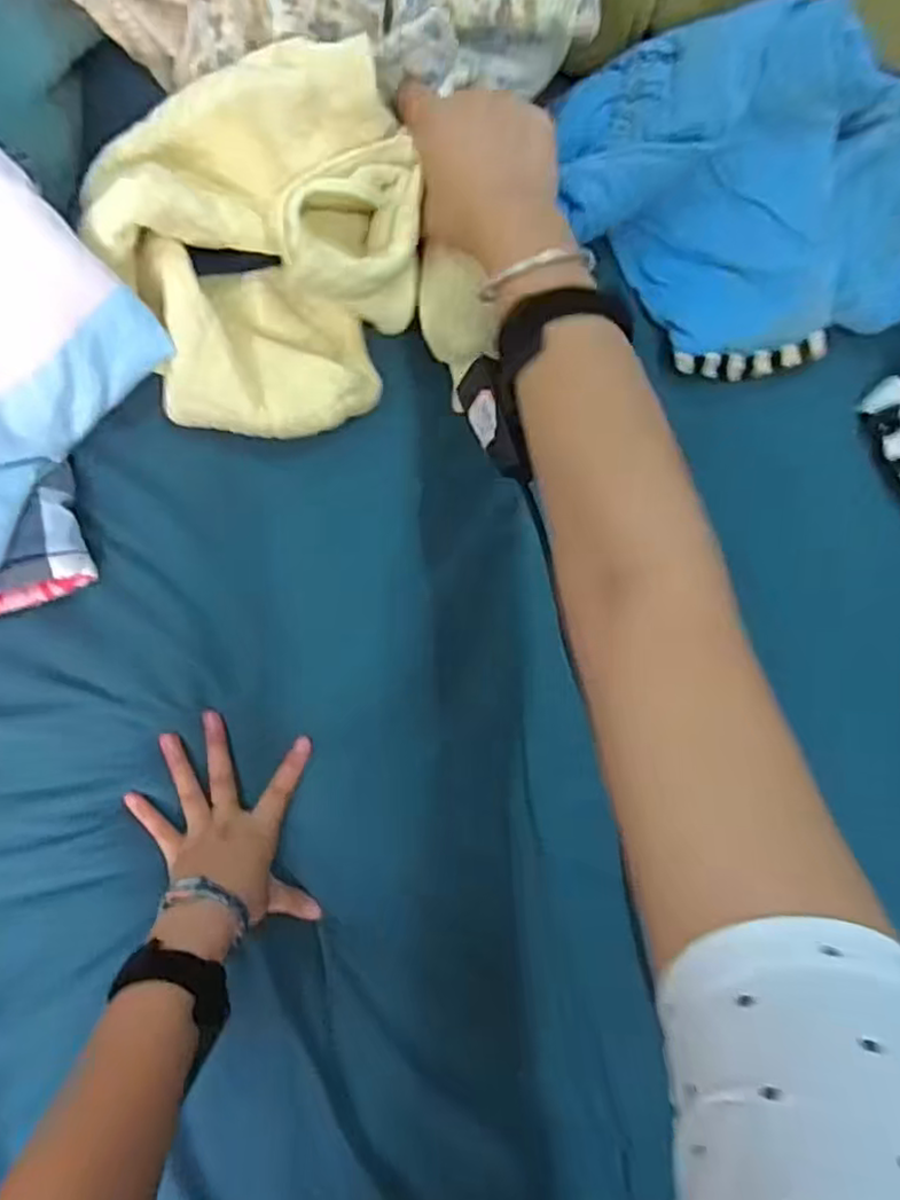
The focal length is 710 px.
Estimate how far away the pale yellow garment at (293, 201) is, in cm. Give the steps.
Edge pixels: (204, 75), (364, 415)
Physical size ≈ 22.7 cm
Size in pixels = √((364 - 204)² + (415 - 75)²) = 376 px
Distance from the camera = focal length · physical size / size in pixels = 710 · 22.7 / 376 = 42.9 cm
